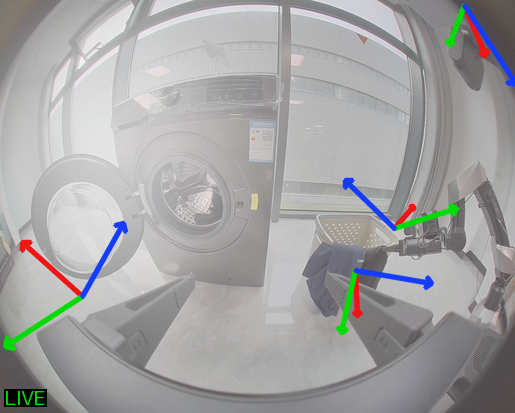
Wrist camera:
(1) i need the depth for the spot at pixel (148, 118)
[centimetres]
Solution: 30.7 cm.
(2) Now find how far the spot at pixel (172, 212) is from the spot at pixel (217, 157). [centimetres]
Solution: 34.8 cm.
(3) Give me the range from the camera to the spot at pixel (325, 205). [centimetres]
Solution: 130.7 cm.
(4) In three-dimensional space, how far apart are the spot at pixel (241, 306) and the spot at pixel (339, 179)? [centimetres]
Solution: 126.3 cm.
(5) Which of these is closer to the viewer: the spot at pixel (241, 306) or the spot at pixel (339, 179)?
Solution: The spot at pixel (241, 306).
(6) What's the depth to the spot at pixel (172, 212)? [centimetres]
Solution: 54.9 cm.
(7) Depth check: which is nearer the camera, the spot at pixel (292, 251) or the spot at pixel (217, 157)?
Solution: The spot at pixel (217, 157).
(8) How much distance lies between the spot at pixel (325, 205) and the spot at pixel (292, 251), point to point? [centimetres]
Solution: 67.7 cm.
